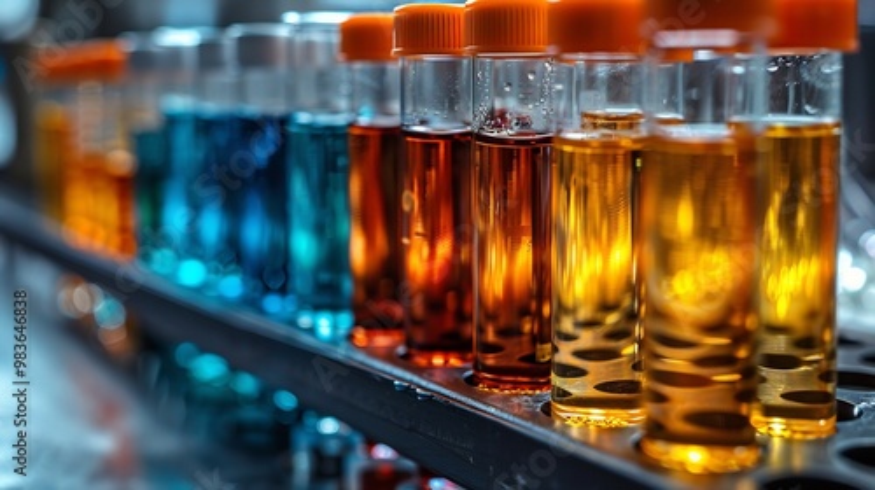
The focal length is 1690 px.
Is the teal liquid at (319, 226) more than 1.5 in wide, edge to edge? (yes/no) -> no
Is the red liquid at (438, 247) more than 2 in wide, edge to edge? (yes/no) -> no
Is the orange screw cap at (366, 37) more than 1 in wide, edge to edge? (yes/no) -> no
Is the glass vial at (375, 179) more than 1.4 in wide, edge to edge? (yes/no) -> no
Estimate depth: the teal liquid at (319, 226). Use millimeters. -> 526
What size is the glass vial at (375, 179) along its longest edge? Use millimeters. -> 97
